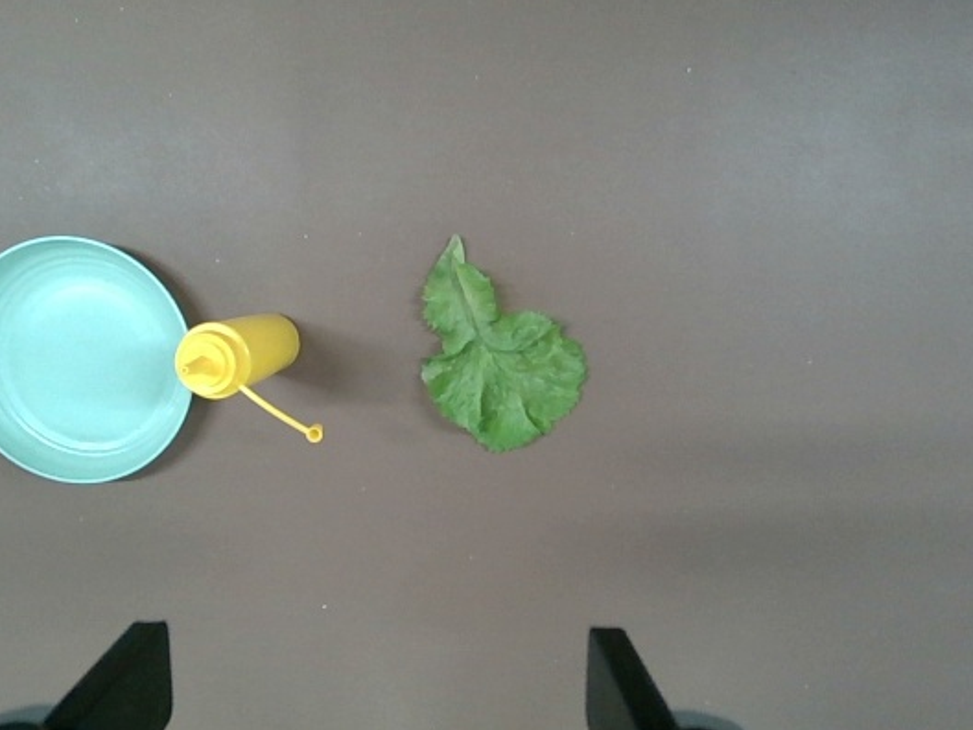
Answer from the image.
> The leaf near (507, 375) — how much sideways and how much up or down to line up in cm?
right 7.4 centimeters, up 1.9 centimeters
> how much further forward from the jaw tips to the leaf near (507, 375)
(Unit: cm)
40.7 centimeters
